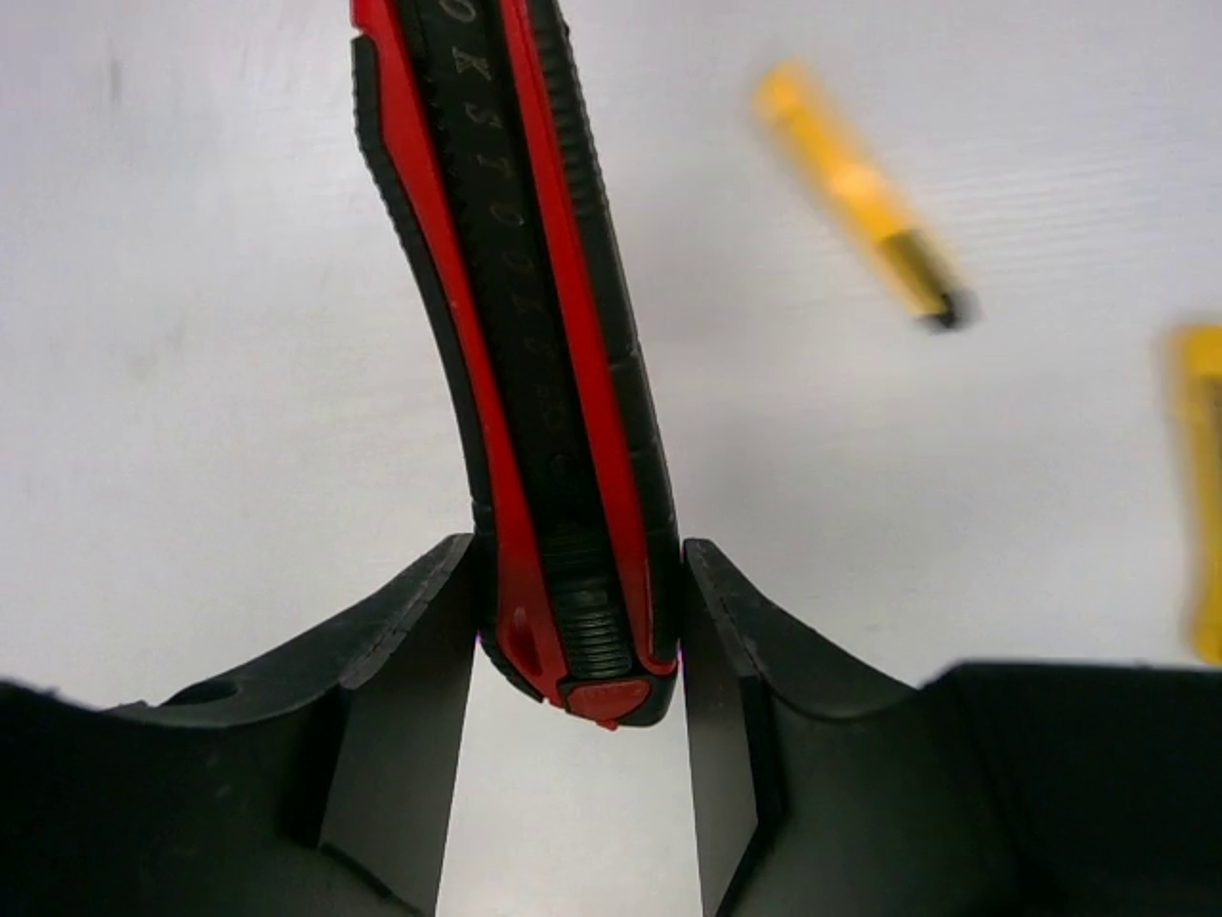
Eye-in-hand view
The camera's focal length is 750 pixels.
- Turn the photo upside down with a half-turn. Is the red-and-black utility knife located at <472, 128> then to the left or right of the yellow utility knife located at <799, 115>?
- right
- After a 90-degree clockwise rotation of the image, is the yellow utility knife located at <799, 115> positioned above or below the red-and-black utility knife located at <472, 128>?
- below
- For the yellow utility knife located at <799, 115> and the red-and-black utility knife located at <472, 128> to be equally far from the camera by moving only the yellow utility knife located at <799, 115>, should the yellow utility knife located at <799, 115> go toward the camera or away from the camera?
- toward the camera
